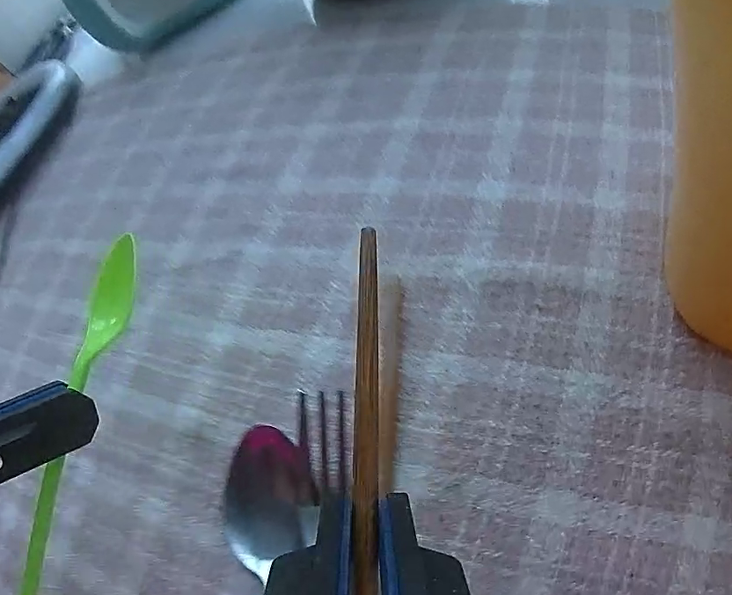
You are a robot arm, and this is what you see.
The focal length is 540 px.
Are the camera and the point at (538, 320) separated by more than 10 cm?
Yes.

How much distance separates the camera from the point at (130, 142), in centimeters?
It's about 33.1 cm away.

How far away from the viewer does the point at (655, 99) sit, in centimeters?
Somewhere near 20.5 cm.

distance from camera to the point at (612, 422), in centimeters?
Estimated at 15.1 cm.

